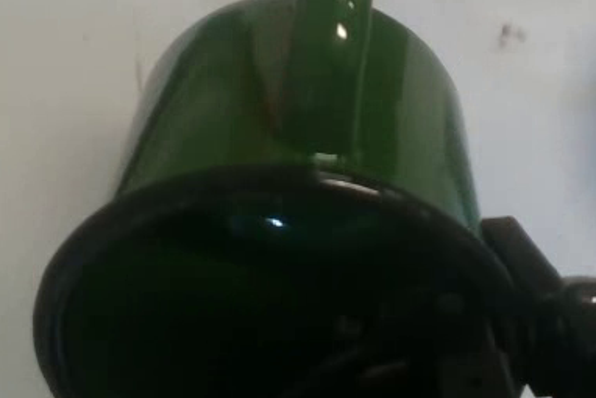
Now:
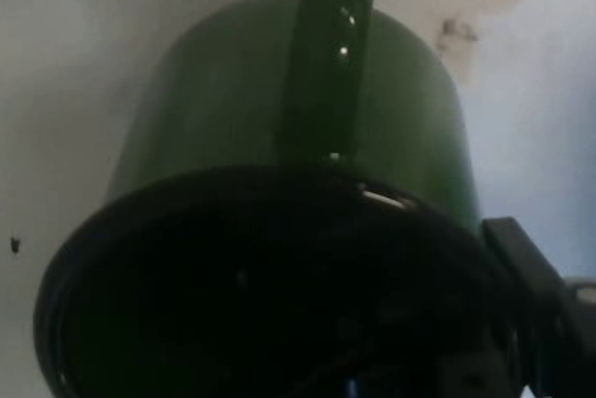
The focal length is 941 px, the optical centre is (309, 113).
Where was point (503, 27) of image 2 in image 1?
[541, 21]
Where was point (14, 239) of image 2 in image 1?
hidden
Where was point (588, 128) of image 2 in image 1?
out of view
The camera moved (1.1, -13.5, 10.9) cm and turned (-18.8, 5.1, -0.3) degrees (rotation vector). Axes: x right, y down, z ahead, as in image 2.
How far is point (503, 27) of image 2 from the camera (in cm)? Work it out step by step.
Match in image 1: (541, 21)
Lens distortion: small
Without the rotation = (541, 21) rotated by (18.8, -5.1, 0.3) degrees = (471, -307)
Shift in y = -307 − 27 = -334 px
Pixels from centre = -307 − 113 = -420 px
Depth = (focal length × move down − pixels from centre × move ahead) ÷ shift = (941 × (-13.5) − (-420) × 10.9) ÷ (-334) = (-12703.5 − (-4578)) ÷ (-334) = -8125.5 ÷ (-334) = 24.3 cm
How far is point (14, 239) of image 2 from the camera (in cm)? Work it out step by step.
Match in image 1: hidden, so can't triangulate
Depth by eye ≈ 26.8 cm
